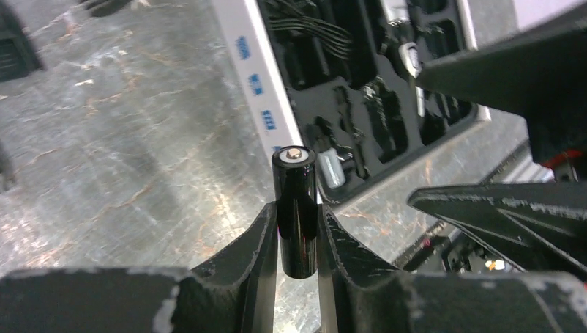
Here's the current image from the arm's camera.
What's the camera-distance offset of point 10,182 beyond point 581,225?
7.9cm.
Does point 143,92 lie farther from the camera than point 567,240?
Yep.
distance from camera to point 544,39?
15.7cm.
